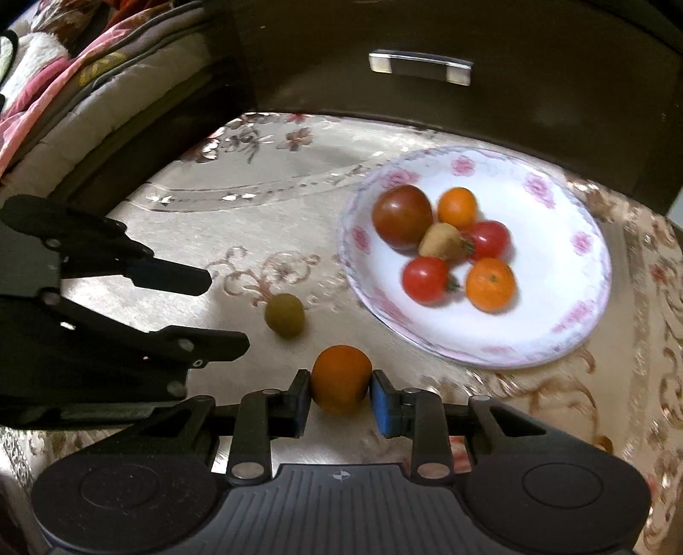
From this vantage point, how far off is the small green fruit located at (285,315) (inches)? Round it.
Approximately 7 inches

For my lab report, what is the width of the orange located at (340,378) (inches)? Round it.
Approximately 1 inch

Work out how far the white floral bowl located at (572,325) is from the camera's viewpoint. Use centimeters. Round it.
Approximately 14 centimeters

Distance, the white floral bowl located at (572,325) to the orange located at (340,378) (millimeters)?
Approximately 128 millimeters

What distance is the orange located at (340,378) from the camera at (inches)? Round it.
Approximately 5 inches

